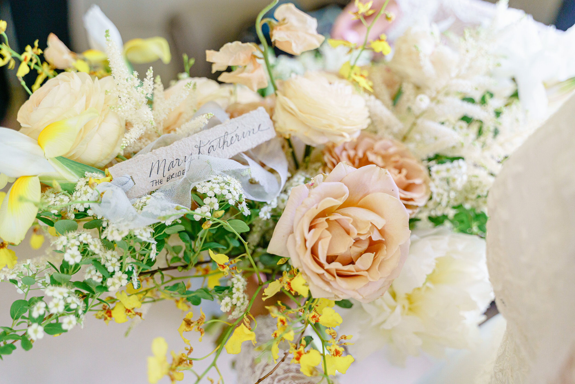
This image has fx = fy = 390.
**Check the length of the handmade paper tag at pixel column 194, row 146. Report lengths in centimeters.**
10.1 centimeters

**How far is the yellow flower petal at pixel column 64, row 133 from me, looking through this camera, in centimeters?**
20.6 centimeters

